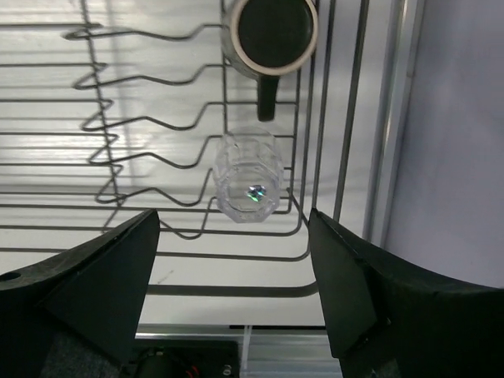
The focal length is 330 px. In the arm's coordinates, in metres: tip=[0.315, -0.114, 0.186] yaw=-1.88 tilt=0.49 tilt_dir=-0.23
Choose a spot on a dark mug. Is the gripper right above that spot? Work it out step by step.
Dark mug: at (269, 24)
Going straight down, the gripper lands at: (246, 134)
Offset right in the picture ≈ 0.016 m
Offset up in the picture ≈ 0.084 m
Picture right, in the arm's axes = (cos(yaw), sin(yaw)) = (cos(-1.88), sin(-1.88)) = (-0.304, -0.953)
Picture up, in the arm's axes = (-sin(yaw), cos(yaw)) = (0.953, -0.304)
Move = offset right * picture right + offset up * picture up = 0.016 * (-0.304, -0.953) + 0.084 * (0.953, -0.304) = (0.075, -0.041) m
Target = tip + move = (0.315, -0.114) + (0.075, -0.041) = (0.390, -0.155) m
Length of the move = sqrt(0.075^2 + (-0.041)^2) = 0.085 m
Lined up (within 0.02 m)? 0.085 >= 0.02, so no
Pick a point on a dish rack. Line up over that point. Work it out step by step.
Dish rack: at (112, 201)
Going straight down, the gripper lands at: (246, 134)
Offset right in the picture ≈ -0.142 m
Offset up in the picture ≈ -0.080 m
Picture right, in the arm's axes = (cos(yaw), sin(yaw)) = (cos(-1.88), sin(-1.88)) = (-0.304, -0.953)
Picture up, in the arm's axes = (-sin(yaw), cos(yaw)) = (0.953, -0.304)
Move = offset right * picture right + offset up * picture up = -0.142 * (-0.304, -0.953) + (-0.080) * (0.953, -0.304) = (-0.033, 0.160) m
Target = tip + move = (0.315, -0.114) + (-0.033, 0.160) = (0.282, 0.046) m
Length of the move = sqrt((-0.033)^2 + 0.160^2) = 0.163 m
Lined up before the move (within 0.02 m)? 0.163 >= 0.02, so no
